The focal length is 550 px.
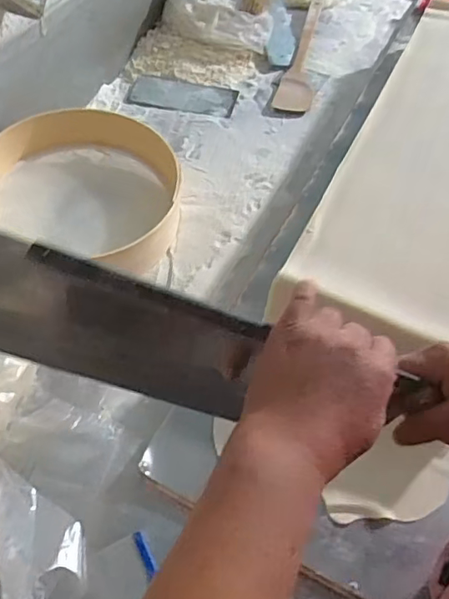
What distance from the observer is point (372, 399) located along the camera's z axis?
33.1 cm

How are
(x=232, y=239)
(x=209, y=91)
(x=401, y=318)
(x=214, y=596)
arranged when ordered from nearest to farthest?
(x=214, y=596), (x=401, y=318), (x=232, y=239), (x=209, y=91)

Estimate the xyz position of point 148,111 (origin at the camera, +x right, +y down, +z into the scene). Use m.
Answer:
(-0.147, -0.359, 1.034)

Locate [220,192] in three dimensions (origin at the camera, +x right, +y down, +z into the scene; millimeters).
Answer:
(-8, -173, 886)

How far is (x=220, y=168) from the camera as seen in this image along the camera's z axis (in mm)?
923

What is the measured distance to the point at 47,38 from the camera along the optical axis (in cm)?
87.5

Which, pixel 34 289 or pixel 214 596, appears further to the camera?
pixel 34 289

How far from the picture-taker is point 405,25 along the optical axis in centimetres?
119.9

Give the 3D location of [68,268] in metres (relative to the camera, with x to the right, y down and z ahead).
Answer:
(-0.091, -0.018, 0.314)

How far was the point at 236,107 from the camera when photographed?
104.0 cm

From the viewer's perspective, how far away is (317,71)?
1.12 metres

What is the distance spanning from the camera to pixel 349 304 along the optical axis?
618mm

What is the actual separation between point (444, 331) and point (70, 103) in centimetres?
76.5

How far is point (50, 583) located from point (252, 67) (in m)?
0.98

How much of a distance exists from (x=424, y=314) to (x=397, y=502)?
0.20 metres

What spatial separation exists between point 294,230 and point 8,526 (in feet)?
1.77

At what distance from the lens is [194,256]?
2.642ft

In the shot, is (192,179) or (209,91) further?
(209,91)

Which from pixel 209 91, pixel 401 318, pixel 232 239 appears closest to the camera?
pixel 401 318

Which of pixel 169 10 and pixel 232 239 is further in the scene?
pixel 169 10

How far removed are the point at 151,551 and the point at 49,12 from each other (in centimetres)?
81.3

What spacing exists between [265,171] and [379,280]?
1.165ft

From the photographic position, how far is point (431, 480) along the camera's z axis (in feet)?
1.97
